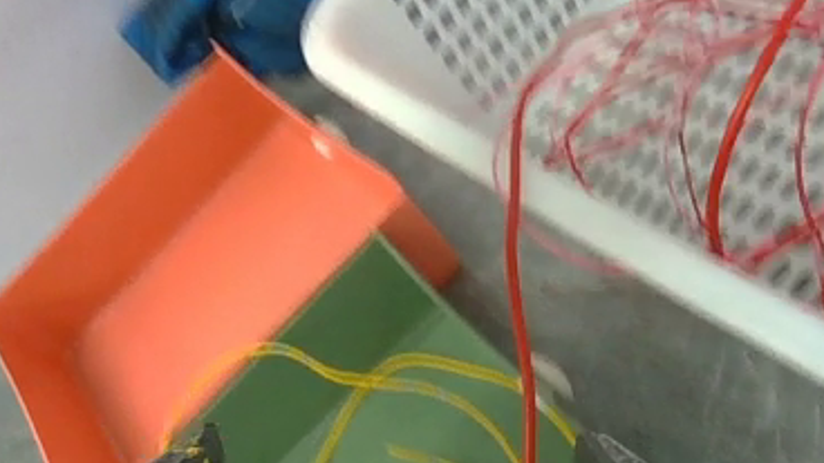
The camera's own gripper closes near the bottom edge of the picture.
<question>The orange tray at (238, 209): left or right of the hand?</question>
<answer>left</answer>
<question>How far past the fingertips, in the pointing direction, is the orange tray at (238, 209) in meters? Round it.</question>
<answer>0.30 m</answer>
